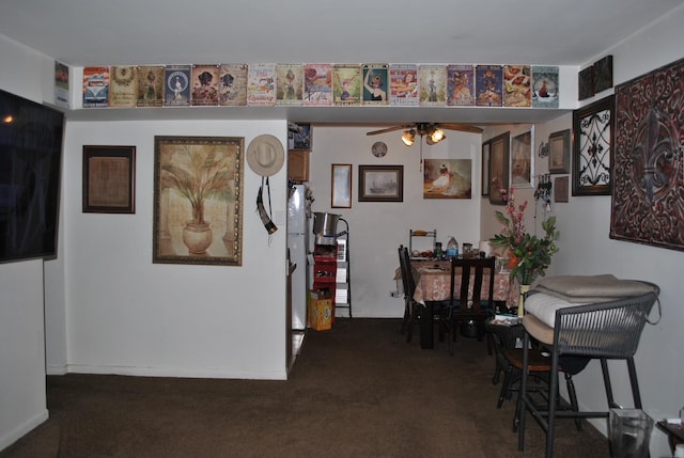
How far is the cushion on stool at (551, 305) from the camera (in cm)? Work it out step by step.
Edges: (524, 309), (583, 304)
Actual size across the line of sight: about 30.9 cm
Size in pixels = sqrt((583 - 524)^2 + (309 - 304)^2) = 59 px
Focal length: about 530 px
Depth = focal length * actual size / size in pixels = 530 * 30.9 / 59 = 277.6 cm
